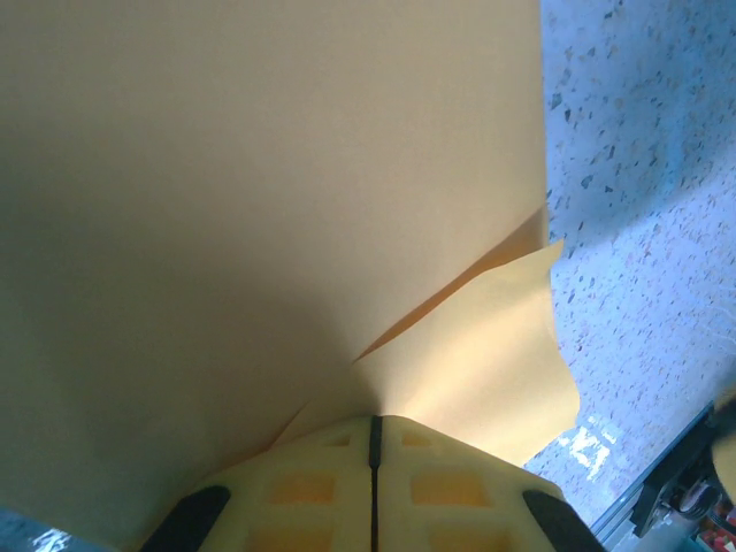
Looking at this photo, would you say the spot at (614, 185) is nearer to the camera than the spot at (668, 442)? (Y/N)
Y.

does the camera sit more than 26 mm from the spot at (380, 46)
(Y/N)
Y.

Is distance camera to the spot at (442, 381) smaller than 180 mm? (Y/N)
Y.

